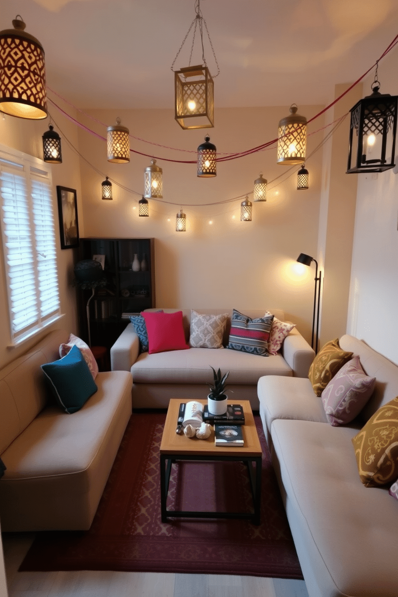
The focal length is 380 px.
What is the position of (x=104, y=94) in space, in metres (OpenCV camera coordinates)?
(-0.93, -1.99, 3.68)

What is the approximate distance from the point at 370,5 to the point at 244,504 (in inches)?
122

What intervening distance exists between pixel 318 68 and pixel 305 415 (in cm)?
276

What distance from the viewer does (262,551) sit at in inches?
79.0

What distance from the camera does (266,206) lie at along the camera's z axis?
164 inches

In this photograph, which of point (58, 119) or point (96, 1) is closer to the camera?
point (96, 1)

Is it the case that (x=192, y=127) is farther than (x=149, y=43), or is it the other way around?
(x=149, y=43)

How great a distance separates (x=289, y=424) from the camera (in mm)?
2424

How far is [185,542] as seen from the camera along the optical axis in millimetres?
2070

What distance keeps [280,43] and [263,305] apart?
2.55m

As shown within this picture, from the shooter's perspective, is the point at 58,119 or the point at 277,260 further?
the point at 277,260

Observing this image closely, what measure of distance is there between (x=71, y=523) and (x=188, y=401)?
1076 millimetres

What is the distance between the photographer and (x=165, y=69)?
308cm

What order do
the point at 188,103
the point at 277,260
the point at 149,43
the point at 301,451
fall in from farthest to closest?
the point at 277,260 > the point at 149,43 > the point at 301,451 > the point at 188,103

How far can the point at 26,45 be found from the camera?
113 centimetres

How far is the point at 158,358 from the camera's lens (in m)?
3.53

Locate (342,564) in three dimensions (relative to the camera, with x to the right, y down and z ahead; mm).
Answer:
(546, 1014, 1430)

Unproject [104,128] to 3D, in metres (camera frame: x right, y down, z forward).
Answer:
(-1.03, -1.87, 4.12)

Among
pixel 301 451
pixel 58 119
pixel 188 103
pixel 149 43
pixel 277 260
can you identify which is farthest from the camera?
pixel 277 260

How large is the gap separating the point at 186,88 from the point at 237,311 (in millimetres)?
2569

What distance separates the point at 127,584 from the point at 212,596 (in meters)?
0.42

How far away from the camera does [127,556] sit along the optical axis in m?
1.98

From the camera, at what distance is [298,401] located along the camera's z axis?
8.86ft
